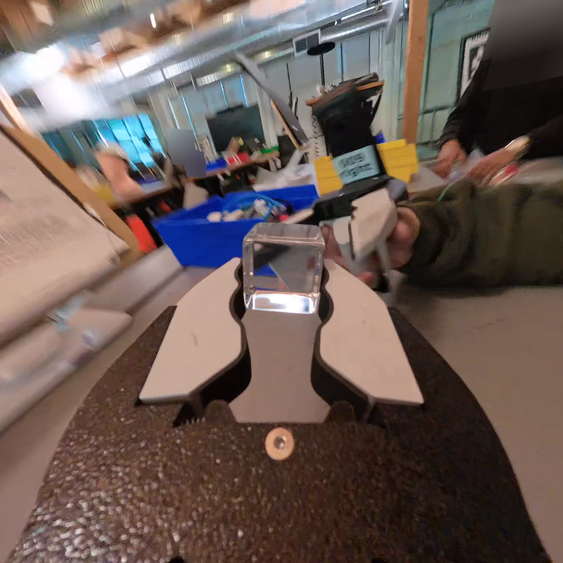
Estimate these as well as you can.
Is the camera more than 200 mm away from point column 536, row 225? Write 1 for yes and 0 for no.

1

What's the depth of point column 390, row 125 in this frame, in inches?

180.2 in

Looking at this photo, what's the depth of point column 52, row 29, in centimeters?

319.7 cm

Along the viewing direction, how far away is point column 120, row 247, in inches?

13.4 in

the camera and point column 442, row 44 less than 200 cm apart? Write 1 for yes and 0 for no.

0

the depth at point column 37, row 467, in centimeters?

20.6 cm

